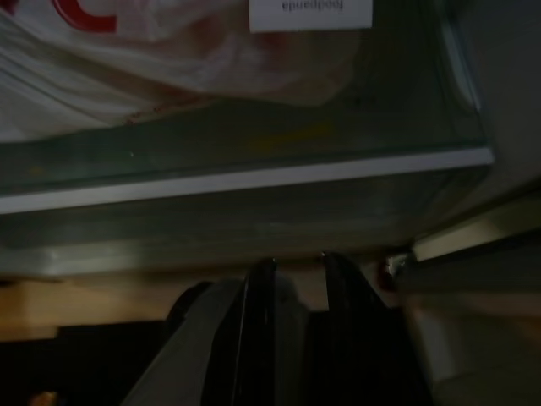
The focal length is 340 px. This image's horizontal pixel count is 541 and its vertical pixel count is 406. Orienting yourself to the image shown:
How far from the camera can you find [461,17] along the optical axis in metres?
0.18

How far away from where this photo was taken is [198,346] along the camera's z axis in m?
0.10

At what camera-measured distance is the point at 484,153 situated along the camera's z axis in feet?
0.54

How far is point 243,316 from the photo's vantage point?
0.256 ft

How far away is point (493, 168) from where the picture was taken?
167 mm

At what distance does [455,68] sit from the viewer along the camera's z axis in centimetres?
19.0

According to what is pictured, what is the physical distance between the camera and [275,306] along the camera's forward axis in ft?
0.27
